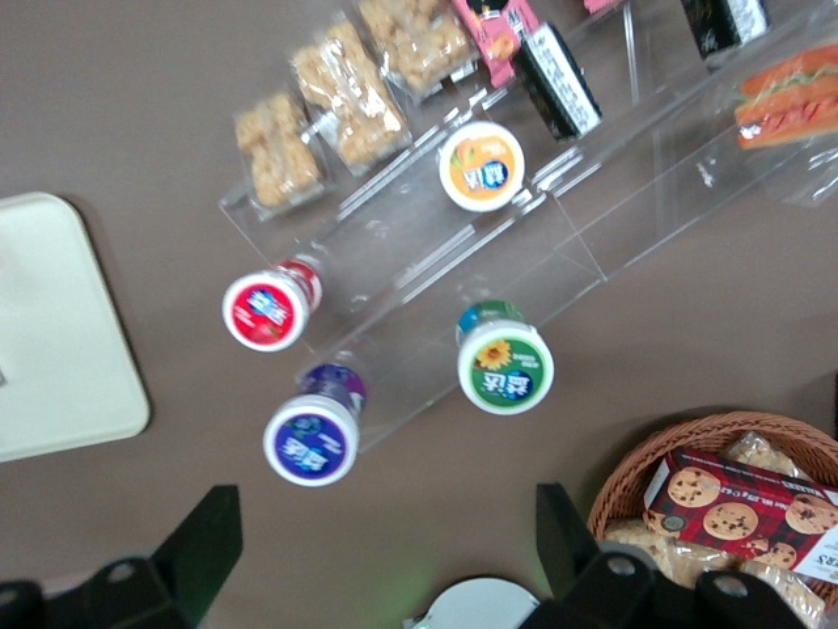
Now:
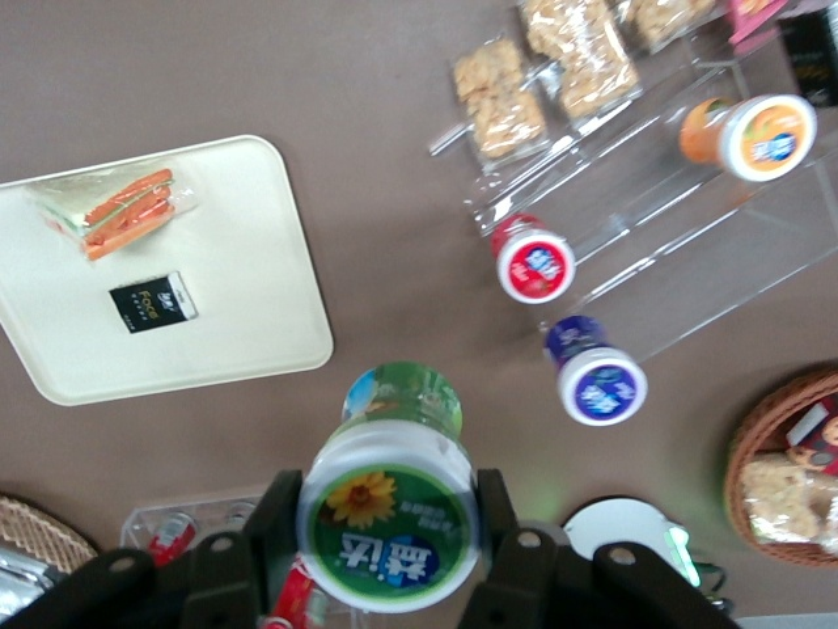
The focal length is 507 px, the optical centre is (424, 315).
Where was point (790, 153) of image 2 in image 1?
[505, 182]
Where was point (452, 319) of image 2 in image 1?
[273, 378]
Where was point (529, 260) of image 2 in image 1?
[252, 303]
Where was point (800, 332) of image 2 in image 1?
[647, 382]
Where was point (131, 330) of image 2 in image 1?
out of view
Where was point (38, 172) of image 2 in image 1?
out of view
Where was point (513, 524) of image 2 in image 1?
on the gripper
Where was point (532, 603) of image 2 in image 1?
on the gripper
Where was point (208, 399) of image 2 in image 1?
[23, 474]
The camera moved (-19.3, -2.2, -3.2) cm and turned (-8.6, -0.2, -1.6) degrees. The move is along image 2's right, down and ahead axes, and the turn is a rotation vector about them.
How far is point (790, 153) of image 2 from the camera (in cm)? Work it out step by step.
Match in image 1: (505, 182)
Lens distortion: small
Without the rotation = (505, 182) rotated by (8.6, 0.2, 1.6) degrees = (516, 99)
Shift in x = 516 - 790 = -274 px
Pixels from centre = 516 - 424 = 92 px
Depth = (focal length × move right - pixels from centre × move ahead) / shift = (507 × (-19.3) - 92 × (-3.2)) / (-274) = (-9785.1 - (-294.4)) / (-274) = -9490.7 / (-274) = 34.6 cm
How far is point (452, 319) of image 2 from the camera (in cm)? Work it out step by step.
Match in image 1: (273, 378)
Lens distortion: small
Without the rotation = (273, 378) rotated by (8.6, 0.2, 1.6) degrees = (275, 297)
Shift in x = 275 - 452 = -177 px
Pixels from centre = 275 - 424 = -149 px
Depth = (focal length × move right - pixels from centre × move ahead) / shift = (507 × (-19.3) - (-149) × (-3.2)) / (-177) = (-9785.1 - 476.8) / (-177) = -10261.9 / (-177) = 58.0 cm
